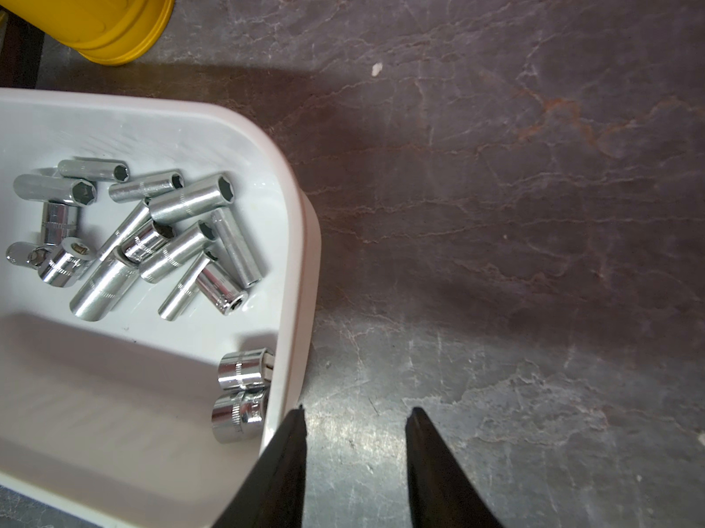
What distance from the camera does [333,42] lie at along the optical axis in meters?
0.173

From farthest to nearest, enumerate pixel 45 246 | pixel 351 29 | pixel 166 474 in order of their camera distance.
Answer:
pixel 45 246, pixel 351 29, pixel 166 474

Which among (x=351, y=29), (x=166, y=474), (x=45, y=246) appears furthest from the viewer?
(x=45, y=246)

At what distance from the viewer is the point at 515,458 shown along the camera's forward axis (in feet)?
0.507

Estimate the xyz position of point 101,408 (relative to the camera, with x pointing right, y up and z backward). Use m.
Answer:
(-0.152, -0.081, -0.180)

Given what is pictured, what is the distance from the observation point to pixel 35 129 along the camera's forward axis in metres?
0.170

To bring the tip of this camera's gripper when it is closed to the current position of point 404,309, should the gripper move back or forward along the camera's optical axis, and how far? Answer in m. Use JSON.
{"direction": "forward", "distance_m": 0.069}

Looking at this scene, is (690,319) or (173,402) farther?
(173,402)

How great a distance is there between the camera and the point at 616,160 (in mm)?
146

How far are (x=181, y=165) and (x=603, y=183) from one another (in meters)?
0.239

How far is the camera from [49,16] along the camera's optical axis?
16.4 cm

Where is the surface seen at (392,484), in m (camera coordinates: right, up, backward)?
(0.022, -0.114, -0.166)

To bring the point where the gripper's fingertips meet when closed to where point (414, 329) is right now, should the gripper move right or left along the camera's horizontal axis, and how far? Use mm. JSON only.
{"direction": "right", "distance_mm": 34}

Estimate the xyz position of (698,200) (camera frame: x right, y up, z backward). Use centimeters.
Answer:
(16.3, 2.8, -14.0)

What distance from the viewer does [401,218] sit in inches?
6.49

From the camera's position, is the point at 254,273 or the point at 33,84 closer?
the point at 254,273

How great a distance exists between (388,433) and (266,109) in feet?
0.626

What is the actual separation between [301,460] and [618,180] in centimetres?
18.2

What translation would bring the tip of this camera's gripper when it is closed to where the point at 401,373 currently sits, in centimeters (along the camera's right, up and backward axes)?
(2.7, -0.7, -6.9)

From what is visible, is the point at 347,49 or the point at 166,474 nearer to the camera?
the point at 166,474

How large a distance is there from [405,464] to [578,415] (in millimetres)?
91

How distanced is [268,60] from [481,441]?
0.237 metres

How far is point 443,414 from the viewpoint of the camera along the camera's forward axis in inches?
6.33

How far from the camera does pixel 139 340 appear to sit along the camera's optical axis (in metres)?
0.196

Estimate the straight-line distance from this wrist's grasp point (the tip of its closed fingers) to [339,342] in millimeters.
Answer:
76

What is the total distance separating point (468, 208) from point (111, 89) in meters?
0.248

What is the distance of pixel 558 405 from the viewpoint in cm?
15.1
